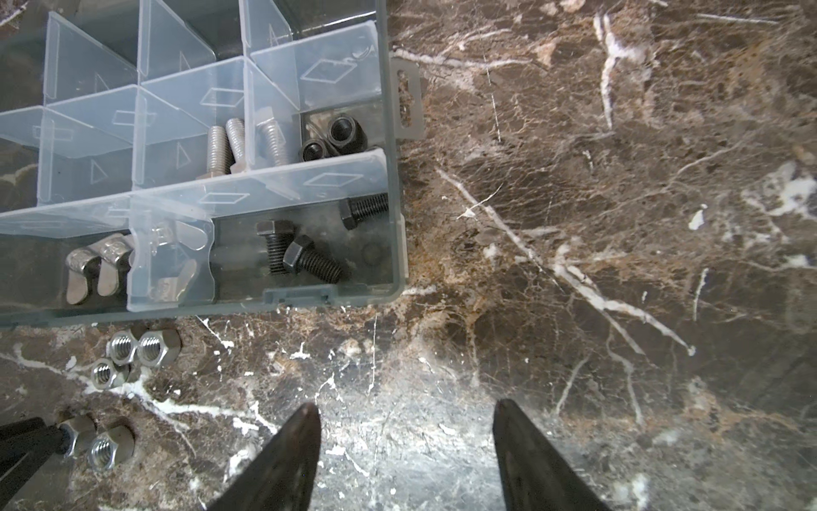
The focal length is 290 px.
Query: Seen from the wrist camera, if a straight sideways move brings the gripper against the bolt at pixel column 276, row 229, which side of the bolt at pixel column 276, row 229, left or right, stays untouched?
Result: Left.
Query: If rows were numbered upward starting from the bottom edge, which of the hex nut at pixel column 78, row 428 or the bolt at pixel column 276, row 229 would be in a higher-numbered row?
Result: The bolt.
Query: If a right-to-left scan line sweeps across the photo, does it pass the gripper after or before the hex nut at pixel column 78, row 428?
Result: Before.
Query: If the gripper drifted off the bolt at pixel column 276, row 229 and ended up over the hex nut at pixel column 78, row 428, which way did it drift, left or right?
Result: Left.
